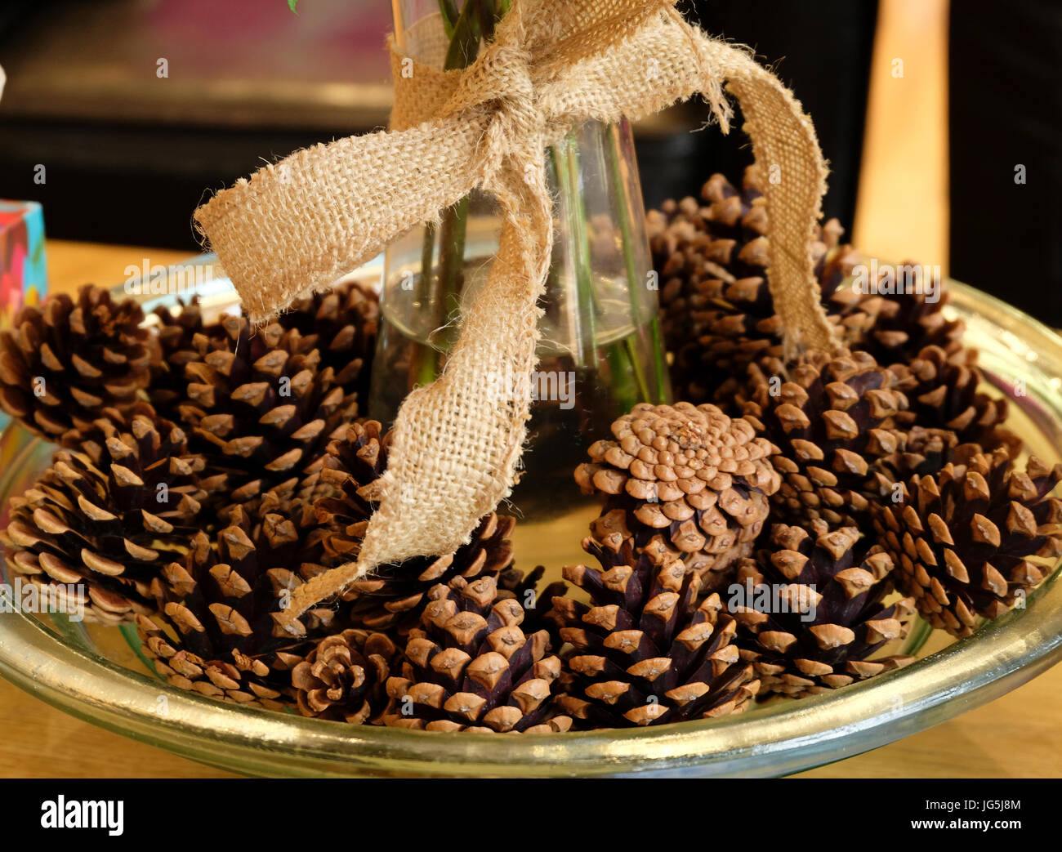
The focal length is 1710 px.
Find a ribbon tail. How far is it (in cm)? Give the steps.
Location: (462, 410)
Opposite edges: (290, 624), (542, 158)
Apparent size = sqrt((542 - 290)**2 + (624 - 158)**2) = 530 px
Real size ~ 17.0 cm
Distance from the camera = focal length * real size / apparent size = 1710 * 17.0 / 530 = 54.8 cm
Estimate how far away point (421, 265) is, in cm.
61.6
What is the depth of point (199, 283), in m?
0.809
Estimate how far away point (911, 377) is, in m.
0.677
